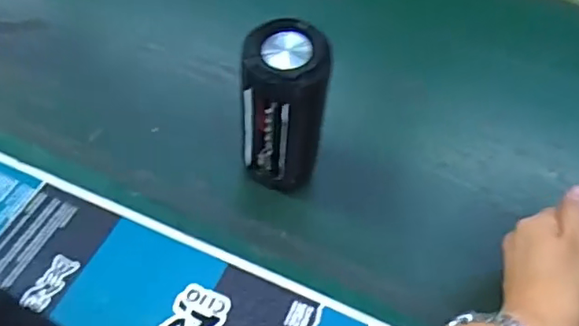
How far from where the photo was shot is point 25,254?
410 millimetres

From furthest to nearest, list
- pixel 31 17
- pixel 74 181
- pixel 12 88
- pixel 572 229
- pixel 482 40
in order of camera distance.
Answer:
pixel 482 40
pixel 31 17
pixel 12 88
pixel 74 181
pixel 572 229

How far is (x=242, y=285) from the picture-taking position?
41.0cm

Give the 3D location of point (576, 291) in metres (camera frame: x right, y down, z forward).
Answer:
(0.185, 0.083, 0.363)

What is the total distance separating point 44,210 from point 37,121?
0.101 meters

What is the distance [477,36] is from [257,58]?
0.391 metres

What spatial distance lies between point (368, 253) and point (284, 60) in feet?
0.569

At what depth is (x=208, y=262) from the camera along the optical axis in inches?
16.55

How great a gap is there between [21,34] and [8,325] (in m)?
0.329

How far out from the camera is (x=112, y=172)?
0.473 meters

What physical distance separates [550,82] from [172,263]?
0.464 meters

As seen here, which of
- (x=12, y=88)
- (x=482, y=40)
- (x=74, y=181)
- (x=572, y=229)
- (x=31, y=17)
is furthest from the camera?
(x=482, y=40)

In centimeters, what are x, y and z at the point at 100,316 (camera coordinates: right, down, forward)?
(-13.0, 10.6, 38.7)

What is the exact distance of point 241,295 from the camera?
1.332ft

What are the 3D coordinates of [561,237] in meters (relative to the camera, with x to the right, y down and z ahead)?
(0.187, 0.051, 0.387)

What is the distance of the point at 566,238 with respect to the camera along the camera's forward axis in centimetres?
38.6

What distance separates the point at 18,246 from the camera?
1.357 feet

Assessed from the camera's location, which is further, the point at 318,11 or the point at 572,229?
the point at 318,11

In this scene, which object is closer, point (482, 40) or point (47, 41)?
point (47, 41)

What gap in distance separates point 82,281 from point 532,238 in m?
0.319

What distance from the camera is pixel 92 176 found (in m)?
0.464

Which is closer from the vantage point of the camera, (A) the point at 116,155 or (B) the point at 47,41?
(A) the point at 116,155

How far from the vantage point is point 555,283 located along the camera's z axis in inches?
14.37
